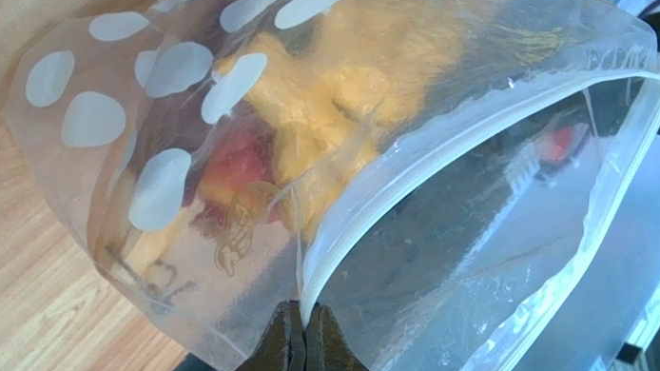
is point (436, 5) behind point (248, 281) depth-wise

yep

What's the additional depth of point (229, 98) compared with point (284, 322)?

7.2 cm

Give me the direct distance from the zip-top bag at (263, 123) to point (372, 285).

6.0 cm

